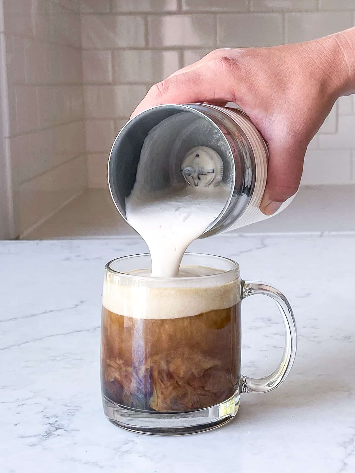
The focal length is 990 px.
From the image, the width of the milk frother pitcher at pixel (194, 159) is estimated at 3.2 inches.
The estimated depth of the milk frother pitcher at pixel (194, 159) from the camera is 25.2 inches.
